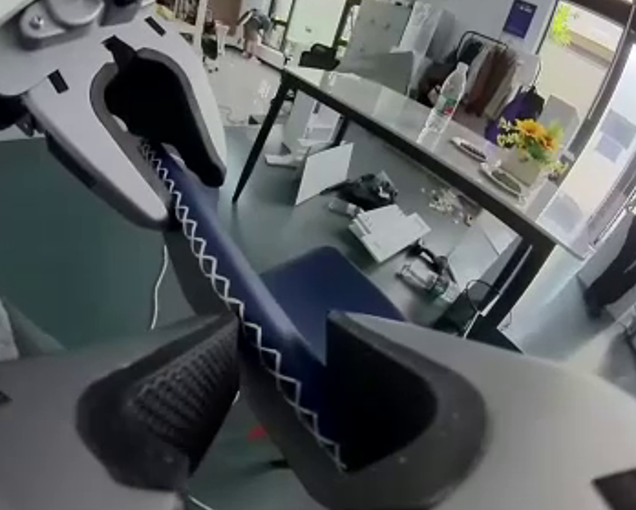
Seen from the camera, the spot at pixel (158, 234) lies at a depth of 1.08 metres.
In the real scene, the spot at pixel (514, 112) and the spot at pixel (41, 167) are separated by 4.27 metres, point to point.
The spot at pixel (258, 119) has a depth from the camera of 2.74 metres.
